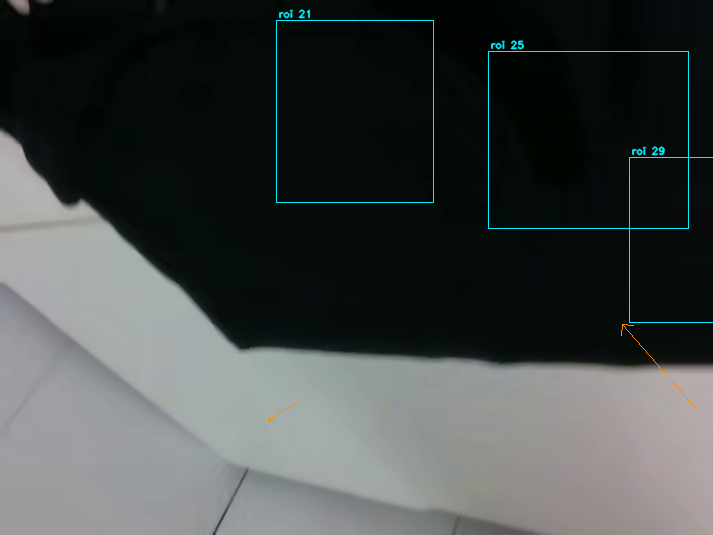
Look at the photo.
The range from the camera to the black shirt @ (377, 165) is 16.0 inches.
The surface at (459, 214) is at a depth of 16.2 inches.
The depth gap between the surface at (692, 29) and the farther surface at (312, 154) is 6.2 inches.
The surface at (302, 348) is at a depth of 26.1 inches.
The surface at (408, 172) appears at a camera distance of 15.8 inches.
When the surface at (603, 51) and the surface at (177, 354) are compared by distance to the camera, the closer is the surface at (603, 51).
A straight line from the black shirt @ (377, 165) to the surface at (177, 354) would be 20.2 inches long.
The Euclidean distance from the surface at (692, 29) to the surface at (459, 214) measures 6.8 inches.
